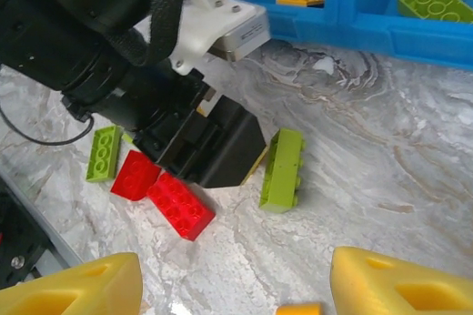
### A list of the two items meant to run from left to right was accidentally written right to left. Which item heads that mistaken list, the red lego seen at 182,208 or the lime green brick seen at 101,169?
the red lego

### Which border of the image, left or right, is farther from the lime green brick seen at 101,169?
right

